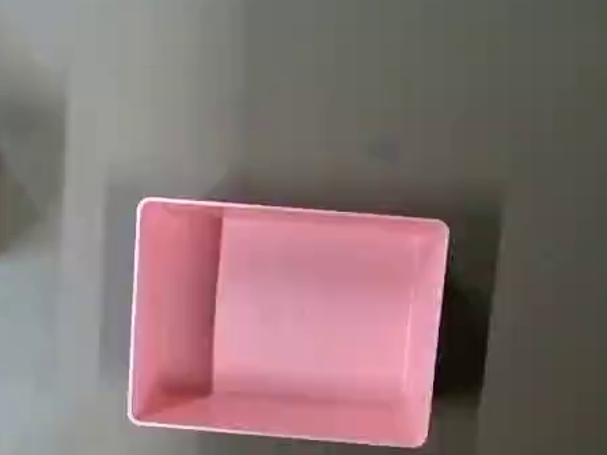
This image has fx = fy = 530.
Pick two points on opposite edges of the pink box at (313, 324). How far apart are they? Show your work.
Physical size ≈ 32.1 cm
Edge pixels: (132, 310), (437, 335)
Size in the image = √((437 - 132)² + (335 - 310)²) = 306 px
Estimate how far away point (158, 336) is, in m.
0.61
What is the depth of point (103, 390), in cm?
66.0
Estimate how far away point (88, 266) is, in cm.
64.5
